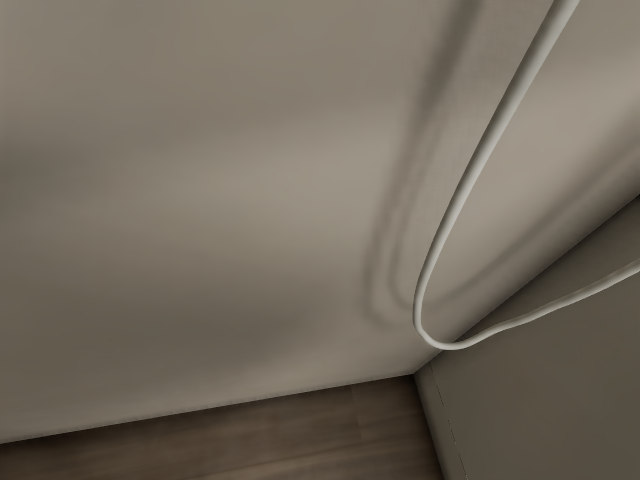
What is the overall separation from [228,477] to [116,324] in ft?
1.439

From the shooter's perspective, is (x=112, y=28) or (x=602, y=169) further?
(x=602, y=169)

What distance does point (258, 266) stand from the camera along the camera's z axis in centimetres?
28.0

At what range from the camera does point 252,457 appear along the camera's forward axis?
0.644m

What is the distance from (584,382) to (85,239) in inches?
16.55

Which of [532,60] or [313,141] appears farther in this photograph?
[313,141]

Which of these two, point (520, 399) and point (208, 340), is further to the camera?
point (520, 399)

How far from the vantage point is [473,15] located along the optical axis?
14.6cm

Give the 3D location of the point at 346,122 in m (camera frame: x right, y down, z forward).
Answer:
(0.012, -0.054, 0.180)

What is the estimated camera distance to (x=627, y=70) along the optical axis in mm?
184

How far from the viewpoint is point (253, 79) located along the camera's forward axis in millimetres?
152

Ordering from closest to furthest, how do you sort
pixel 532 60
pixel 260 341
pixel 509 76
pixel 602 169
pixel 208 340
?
pixel 532 60
pixel 509 76
pixel 602 169
pixel 208 340
pixel 260 341

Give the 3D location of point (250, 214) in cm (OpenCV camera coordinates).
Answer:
(-4.0, -1.5, 22.6)

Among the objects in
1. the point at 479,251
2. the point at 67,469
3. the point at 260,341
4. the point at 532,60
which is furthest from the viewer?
the point at 67,469

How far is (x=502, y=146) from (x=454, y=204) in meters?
0.058

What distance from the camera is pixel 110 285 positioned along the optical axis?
265mm

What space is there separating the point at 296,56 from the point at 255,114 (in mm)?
31

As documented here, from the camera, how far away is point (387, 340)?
0.512m

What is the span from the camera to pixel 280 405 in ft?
2.270

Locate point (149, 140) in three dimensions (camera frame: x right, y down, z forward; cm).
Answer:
(-7.4, -4.3, 16.8)

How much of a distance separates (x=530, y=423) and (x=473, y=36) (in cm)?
43.6

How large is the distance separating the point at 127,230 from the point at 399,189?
158mm

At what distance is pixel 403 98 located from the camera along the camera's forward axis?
0.570 ft
